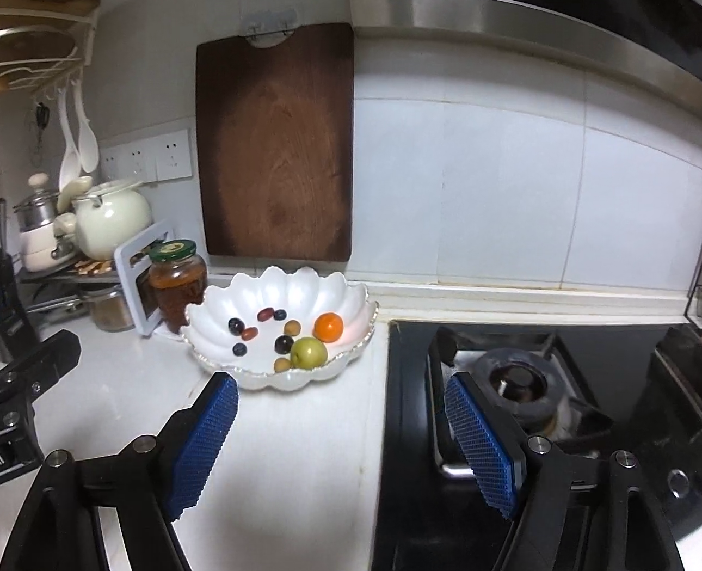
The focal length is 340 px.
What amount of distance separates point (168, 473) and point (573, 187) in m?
0.641

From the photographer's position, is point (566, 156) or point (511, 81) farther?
point (566, 156)

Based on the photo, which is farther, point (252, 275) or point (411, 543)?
point (252, 275)

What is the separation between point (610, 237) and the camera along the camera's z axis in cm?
50.4

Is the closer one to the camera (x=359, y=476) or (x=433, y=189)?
(x=359, y=476)

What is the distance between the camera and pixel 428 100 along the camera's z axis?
454 mm

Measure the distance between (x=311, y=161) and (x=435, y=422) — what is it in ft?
1.324

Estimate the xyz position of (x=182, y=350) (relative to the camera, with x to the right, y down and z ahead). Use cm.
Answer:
(-27.2, 10.5, 48.7)

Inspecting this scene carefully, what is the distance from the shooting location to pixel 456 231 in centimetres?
54.7

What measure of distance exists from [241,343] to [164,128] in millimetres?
426

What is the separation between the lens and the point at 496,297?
57.6cm

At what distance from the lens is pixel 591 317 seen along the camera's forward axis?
1.800ft

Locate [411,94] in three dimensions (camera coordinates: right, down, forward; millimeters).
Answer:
(96, -294, 454)

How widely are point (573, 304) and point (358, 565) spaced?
0.588 meters

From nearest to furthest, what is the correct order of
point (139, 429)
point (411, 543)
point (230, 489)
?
point (411, 543) → point (230, 489) → point (139, 429)

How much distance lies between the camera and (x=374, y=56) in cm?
43.0

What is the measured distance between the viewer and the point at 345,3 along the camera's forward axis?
0.390 metres

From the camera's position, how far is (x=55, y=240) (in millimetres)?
454

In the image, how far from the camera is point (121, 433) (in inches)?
12.61

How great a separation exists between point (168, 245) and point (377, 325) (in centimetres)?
37.5

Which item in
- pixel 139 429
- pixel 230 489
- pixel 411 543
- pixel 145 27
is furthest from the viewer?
pixel 145 27

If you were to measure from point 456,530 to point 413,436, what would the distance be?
4.93 inches

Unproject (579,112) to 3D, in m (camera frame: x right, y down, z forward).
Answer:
(0.391, -0.291, 0.417)
